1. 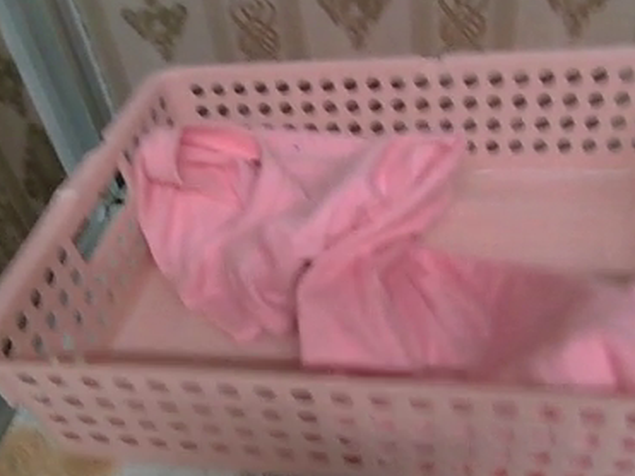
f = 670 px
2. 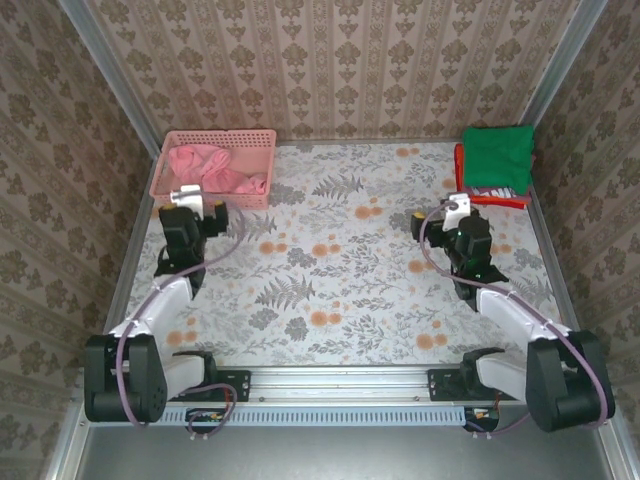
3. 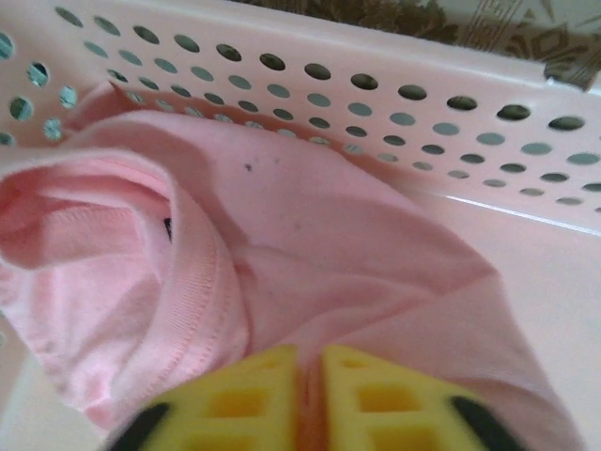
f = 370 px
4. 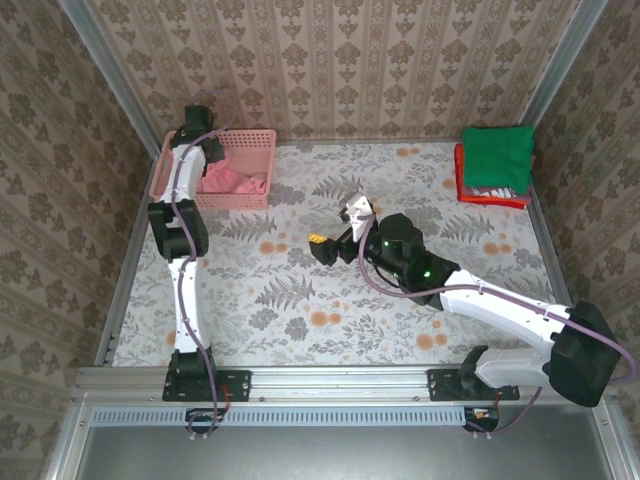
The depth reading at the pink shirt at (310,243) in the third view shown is 130 mm.
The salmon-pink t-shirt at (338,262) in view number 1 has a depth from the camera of 339 mm.
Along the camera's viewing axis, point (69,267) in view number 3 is 130 mm out.
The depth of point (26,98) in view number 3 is 137 mm.
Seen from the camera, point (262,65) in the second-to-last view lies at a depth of 117 mm.
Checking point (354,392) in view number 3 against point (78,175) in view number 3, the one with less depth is point (354,392) in view number 3.
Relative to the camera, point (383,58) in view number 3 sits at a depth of 99 mm.
